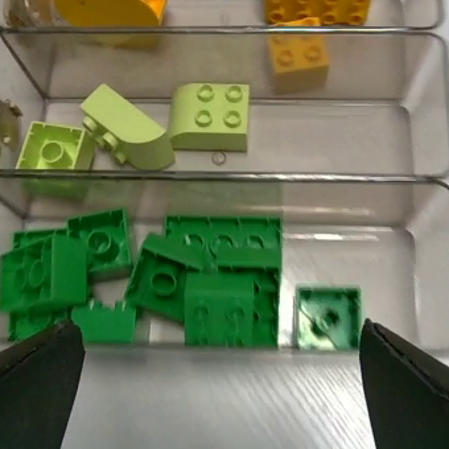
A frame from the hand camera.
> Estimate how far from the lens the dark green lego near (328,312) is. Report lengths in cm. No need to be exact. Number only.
26
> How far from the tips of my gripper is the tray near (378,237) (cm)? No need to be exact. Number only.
16
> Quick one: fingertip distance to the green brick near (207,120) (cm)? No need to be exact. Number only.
17
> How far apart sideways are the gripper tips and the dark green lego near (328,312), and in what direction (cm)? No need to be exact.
right 5
